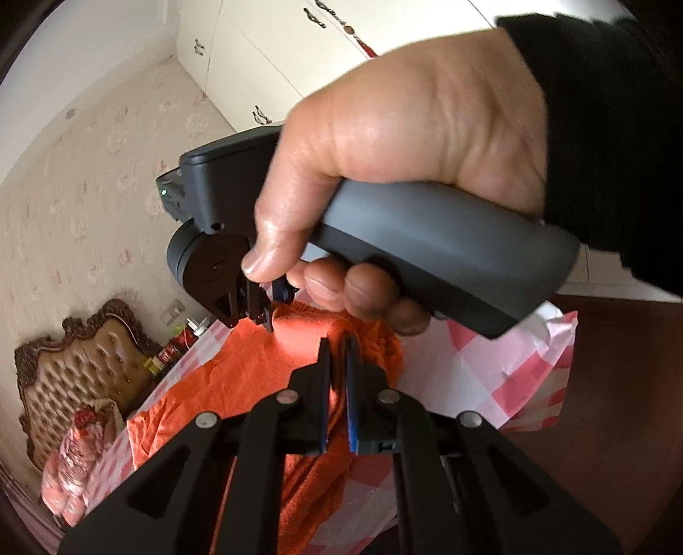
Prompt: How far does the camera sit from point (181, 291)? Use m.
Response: 1.43 m

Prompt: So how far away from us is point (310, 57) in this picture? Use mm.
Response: 719 mm

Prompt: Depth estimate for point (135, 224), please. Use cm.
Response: 125 cm

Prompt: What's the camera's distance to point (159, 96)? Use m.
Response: 1.19 m

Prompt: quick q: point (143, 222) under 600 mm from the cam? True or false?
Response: false

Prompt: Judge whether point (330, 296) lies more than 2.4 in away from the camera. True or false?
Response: true

